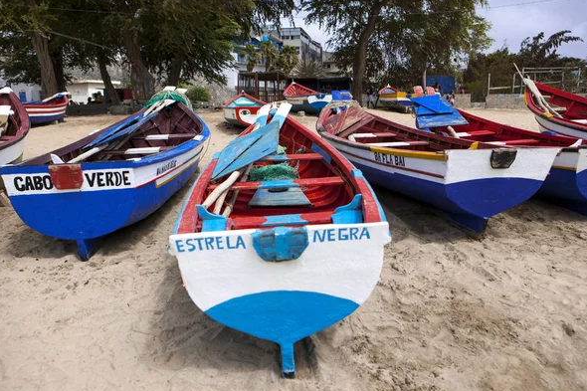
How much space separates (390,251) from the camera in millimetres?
4298

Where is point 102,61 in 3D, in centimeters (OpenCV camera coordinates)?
(-1058, -746, 2054)

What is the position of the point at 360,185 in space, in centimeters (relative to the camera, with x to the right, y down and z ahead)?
(55, -8, 300)

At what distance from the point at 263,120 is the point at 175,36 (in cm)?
1185

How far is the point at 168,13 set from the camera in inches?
547

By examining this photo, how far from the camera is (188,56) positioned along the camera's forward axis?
1962cm

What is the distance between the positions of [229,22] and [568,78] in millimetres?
18916

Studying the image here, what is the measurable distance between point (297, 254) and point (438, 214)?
3.76 m

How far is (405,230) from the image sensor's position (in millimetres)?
4847

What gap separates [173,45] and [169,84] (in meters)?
2.82

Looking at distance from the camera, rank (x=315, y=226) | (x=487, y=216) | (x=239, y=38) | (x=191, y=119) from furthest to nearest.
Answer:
1. (x=239, y=38)
2. (x=191, y=119)
3. (x=487, y=216)
4. (x=315, y=226)

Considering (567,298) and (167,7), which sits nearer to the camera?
(567,298)

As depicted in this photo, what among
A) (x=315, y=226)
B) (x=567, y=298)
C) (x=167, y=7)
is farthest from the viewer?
(x=167, y=7)

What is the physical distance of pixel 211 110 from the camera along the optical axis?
785 inches

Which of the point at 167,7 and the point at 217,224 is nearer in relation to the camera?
the point at 217,224

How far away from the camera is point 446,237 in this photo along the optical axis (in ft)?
15.2

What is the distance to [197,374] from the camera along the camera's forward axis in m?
2.53

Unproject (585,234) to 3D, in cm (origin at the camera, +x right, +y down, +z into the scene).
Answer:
(380, 50, 477)

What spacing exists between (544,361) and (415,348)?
889mm

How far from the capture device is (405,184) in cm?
494

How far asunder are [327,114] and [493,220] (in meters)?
4.14

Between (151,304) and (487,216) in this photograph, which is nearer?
(151,304)

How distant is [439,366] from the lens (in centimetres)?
260
